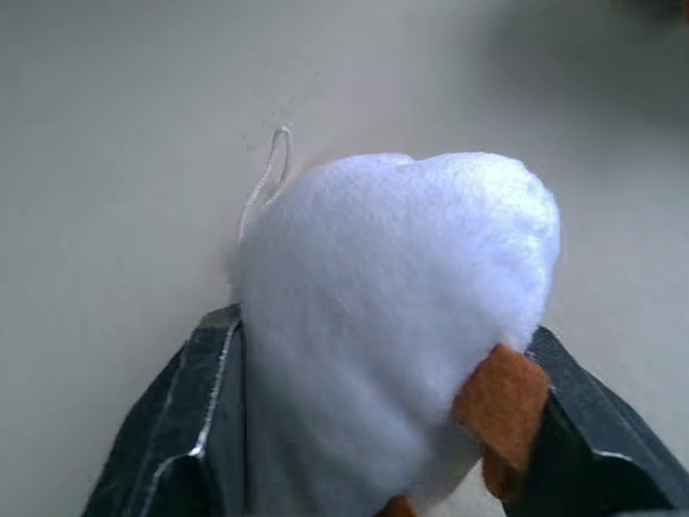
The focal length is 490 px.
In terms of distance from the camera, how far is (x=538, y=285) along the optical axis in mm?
72

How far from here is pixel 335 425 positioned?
0.074m

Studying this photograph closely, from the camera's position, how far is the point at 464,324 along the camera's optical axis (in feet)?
0.228

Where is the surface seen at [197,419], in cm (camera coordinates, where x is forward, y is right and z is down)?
(6.4, -2.0, 2.1)

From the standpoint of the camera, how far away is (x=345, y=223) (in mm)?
78

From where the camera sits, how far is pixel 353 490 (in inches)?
2.93

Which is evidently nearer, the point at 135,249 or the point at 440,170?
the point at 440,170

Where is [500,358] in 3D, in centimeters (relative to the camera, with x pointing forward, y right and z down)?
(6.9, 2.2, 1.4)

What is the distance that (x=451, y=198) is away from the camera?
0.075m

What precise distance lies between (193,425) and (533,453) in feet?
0.151

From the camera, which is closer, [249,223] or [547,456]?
[547,456]

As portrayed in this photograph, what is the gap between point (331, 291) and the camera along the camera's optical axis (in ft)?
0.250

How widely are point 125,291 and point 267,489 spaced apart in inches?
2.34

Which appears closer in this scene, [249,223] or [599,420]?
[599,420]

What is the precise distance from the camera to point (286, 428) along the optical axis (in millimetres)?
77

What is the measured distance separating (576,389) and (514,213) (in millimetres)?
26

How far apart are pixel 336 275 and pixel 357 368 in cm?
1.4

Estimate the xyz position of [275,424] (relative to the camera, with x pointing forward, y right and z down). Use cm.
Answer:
(7.9, -1.1, 2.7)

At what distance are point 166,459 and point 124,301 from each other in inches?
2.45

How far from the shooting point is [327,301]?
3.00 inches

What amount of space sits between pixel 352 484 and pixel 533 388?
3.1 cm
